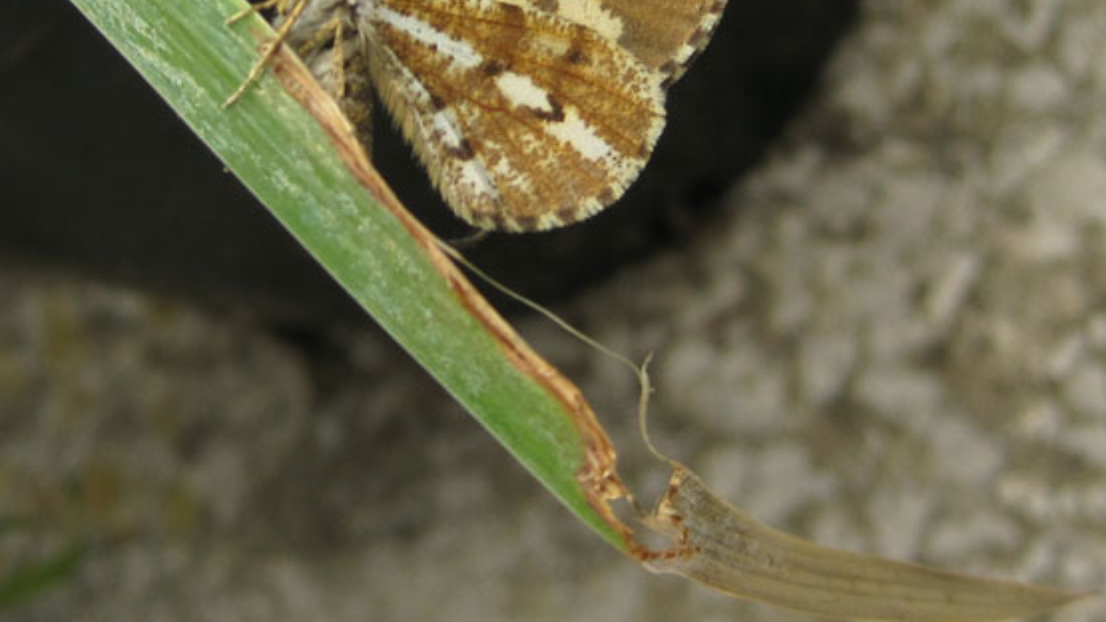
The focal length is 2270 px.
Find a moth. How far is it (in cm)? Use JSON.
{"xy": [507, 32], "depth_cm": 11.1}
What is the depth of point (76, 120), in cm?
14.9
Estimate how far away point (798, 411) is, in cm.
17.6
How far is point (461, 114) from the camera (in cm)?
11.2
